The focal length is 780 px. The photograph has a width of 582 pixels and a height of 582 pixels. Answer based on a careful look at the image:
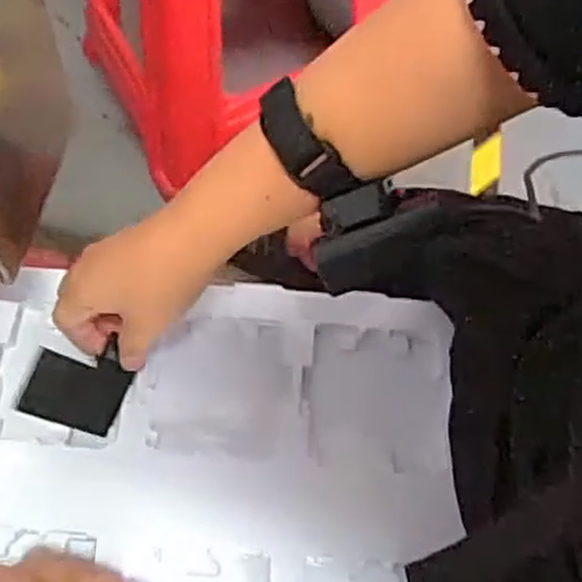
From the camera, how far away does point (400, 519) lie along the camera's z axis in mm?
484

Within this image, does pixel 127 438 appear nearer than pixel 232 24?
Yes

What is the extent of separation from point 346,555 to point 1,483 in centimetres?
20.8

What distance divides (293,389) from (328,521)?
0.265 ft

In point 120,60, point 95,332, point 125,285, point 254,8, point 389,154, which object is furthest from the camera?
point 254,8

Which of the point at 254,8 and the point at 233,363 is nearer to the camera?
the point at 233,363

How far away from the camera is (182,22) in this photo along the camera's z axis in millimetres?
915

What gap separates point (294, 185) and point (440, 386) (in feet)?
0.625

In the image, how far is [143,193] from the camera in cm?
127.5

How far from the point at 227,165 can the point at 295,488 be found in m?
0.204

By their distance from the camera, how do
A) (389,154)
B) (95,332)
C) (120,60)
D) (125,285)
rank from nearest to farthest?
(389,154)
(125,285)
(95,332)
(120,60)

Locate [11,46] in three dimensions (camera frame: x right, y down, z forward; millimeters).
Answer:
(-468, -408, 1236)

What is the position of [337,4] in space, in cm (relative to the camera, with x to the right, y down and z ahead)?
(8.2, -50.9, 133.3)

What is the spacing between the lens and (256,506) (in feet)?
1.598

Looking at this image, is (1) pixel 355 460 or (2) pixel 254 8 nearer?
(1) pixel 355 460

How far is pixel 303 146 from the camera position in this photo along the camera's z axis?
0.378m

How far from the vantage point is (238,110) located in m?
1.051

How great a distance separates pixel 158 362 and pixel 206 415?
0.047 metres

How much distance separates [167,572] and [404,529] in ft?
0.451

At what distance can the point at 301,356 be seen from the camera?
52.5 centimetres

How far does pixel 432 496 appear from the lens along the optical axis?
48.7 centimetres

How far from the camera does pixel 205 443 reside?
497mm

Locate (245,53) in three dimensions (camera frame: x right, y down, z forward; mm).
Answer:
(-82, -425, 1343)
